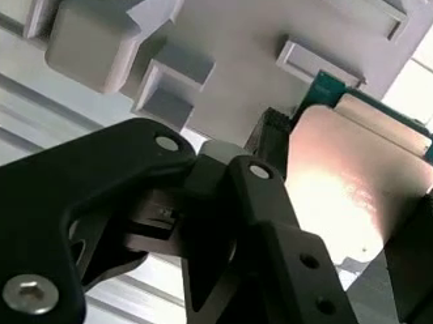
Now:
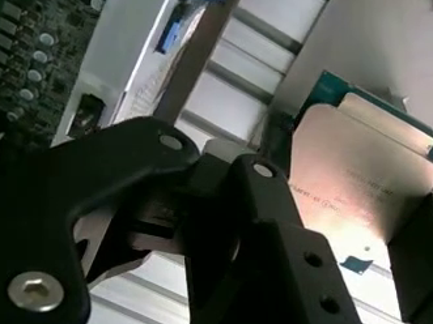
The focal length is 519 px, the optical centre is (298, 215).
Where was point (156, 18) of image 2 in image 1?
out of view
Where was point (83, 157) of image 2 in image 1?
on the gripper
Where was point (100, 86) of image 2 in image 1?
out of view
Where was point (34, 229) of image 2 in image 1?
on the gripper
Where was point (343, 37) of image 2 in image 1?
out of view
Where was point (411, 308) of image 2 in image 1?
on the gripper
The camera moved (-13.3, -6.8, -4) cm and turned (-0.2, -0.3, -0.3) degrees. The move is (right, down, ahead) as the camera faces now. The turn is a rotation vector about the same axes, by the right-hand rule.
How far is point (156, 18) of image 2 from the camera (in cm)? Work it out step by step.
In image 1: out of view, so can't triangulate
Estimated depth: about 16.4 cm
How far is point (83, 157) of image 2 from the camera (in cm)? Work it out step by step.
In image 1: it moves with the camera, so can't triangulate
Estimated depth: about 9.3 cm
